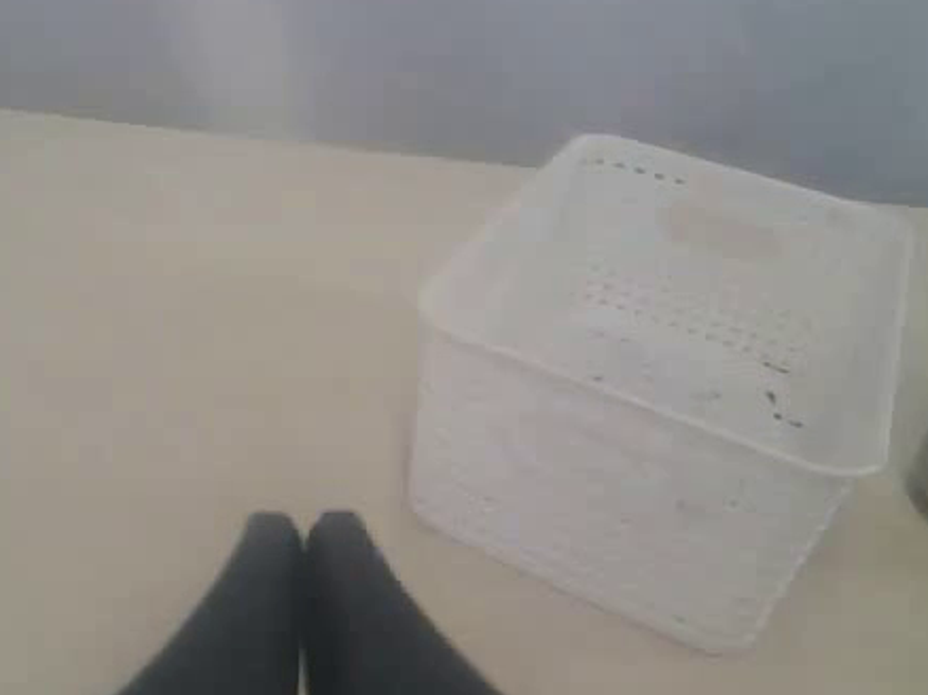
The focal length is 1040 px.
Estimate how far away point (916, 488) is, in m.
0.42
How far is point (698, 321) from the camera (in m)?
0.50
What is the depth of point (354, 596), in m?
0.09
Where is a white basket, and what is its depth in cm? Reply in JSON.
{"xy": [662, 380], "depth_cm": 47.6}
